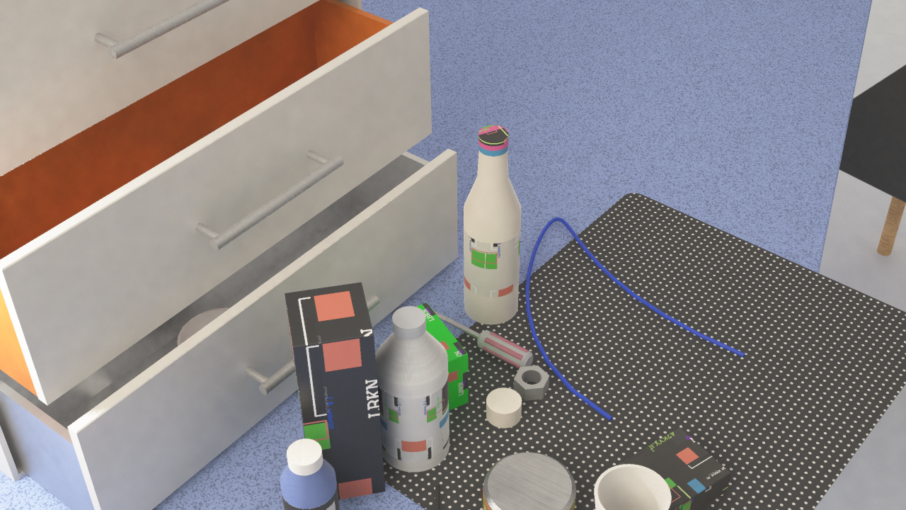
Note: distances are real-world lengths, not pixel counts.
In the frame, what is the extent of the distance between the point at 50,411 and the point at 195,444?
167 millimetres

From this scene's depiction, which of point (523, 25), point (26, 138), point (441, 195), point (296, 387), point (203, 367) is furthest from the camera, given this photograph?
point (523, 25)

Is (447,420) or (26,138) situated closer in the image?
(26,138)

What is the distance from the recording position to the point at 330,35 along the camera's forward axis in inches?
50.78

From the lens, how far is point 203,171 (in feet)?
3.341

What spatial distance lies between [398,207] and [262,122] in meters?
0.215

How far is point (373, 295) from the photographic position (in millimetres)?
1200

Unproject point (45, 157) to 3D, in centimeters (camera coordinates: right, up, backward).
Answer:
(-37.3, 8.9, -107.7)

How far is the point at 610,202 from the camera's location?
145.8 centimetres

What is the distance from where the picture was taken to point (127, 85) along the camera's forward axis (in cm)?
102.9

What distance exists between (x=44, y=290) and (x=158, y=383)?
0.481ft

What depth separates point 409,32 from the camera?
1177 mm

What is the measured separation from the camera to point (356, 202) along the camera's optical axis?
1.424m

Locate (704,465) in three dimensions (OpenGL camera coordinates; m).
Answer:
(0.235, -0.197, -1.100)

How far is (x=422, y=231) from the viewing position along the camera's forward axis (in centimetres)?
128.3

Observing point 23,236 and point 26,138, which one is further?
point 23,236

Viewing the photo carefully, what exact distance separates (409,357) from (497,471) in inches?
5.49
